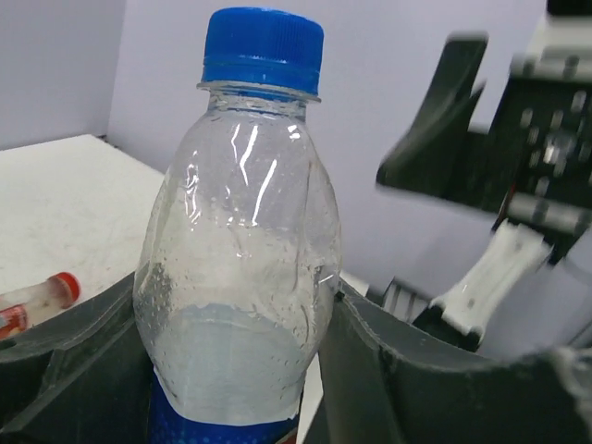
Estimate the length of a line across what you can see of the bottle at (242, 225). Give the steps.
Actual size: about 5.0 cm
Opposite edges: (149, 224), (339, 228)
Apparent size = sqrt((339 - 149)^2 + (228 - 224)^2) = 190 px
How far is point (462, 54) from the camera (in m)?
0.23
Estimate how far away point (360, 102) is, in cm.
70.2
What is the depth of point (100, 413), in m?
0.09
